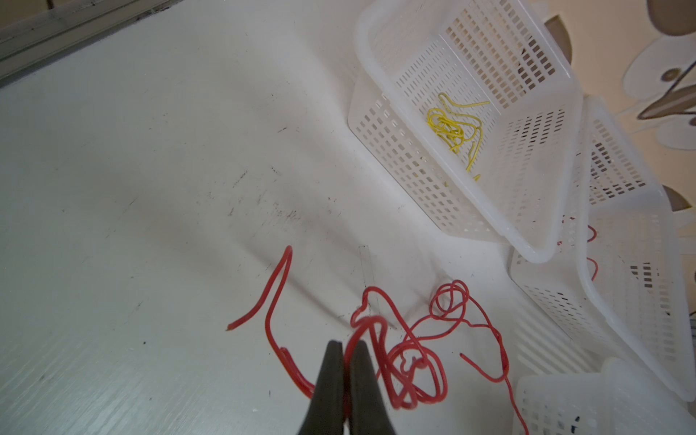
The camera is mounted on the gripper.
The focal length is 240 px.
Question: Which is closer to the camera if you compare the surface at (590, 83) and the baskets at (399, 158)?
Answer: baskets at (399, 158)

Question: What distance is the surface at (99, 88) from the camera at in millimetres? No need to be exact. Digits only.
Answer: 191

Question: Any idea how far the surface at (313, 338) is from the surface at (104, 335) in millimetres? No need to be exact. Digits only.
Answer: 146

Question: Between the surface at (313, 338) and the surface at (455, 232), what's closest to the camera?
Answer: surface at (313, 338)

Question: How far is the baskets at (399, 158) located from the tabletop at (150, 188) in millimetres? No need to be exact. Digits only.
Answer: 222

